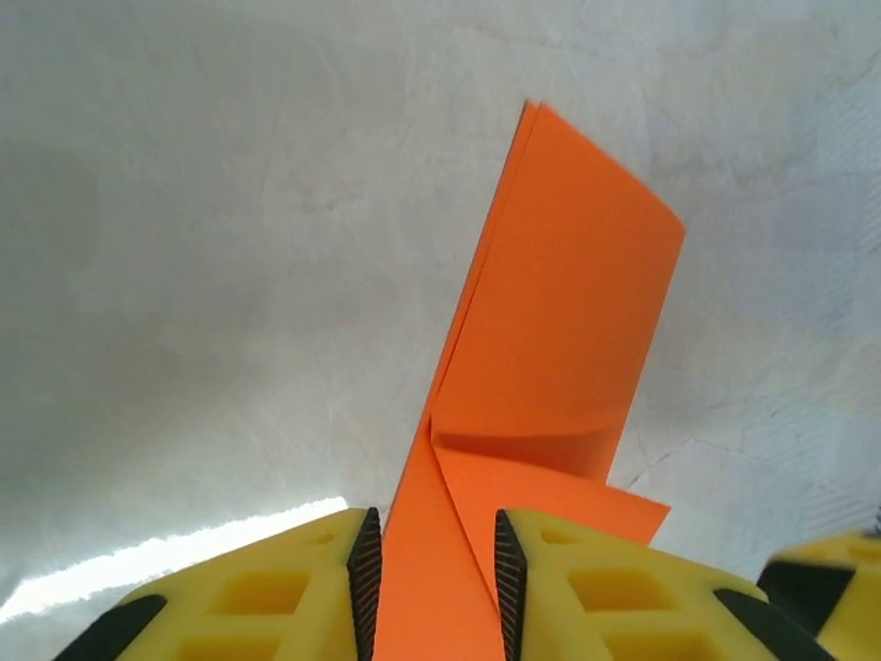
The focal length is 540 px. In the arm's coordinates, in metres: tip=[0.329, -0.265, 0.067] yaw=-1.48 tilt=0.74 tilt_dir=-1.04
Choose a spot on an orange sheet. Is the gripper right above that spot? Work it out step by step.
Orange sheet: pixel (533, 386)
Where the gripper would land: (310, 455)
Gap right in the image: about 0.078 m
Gap up in the image: about 0.003 m
Image right, in the arm's axes = (cos(yaw), sin(yaw)) = (cos(-1.48), sin(-1.48)) = (0.091, -0.996)
Image up, in the arm's axes = (-sin(yaw), cos(yaw)) = (0.996, 0.091)
Move = gap right * image right + gap up * image up = 0.078 * (0.091, -0.996) + 0.003 * (0.996, 0.091) = (0.010, -0.077) m
New position = tip + move = (0.329, -0.265) + (0.010, -0.077) = (0.339, -0.342) m
Length of the move = sqrt(0.010^2 + (-0.077)^2) = 0.078 m
Lined up (within 0.02 m)? 0.078 >= 0.02, so no
